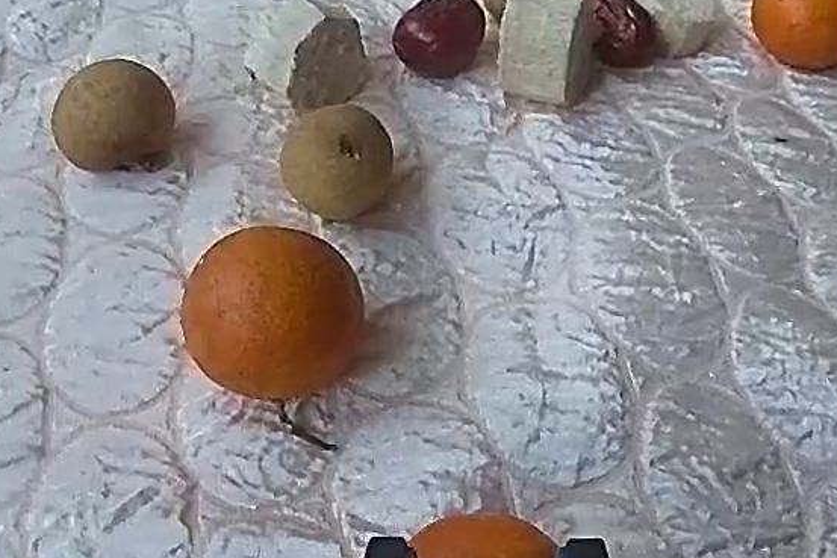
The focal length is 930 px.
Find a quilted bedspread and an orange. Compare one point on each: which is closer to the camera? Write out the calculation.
Quilted bedspread: pixel (737, 321), depth ~ 19.6 cm
Orange: pixel (276, 307), depth ~ 15.2 cm
Comparison: 15.2 < 19.6
Closer: orange
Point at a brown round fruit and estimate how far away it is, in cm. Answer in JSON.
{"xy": [115, 115], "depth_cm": 18.9}
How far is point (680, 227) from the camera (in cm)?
20.8
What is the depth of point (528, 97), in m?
0.23
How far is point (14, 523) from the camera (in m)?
0.15
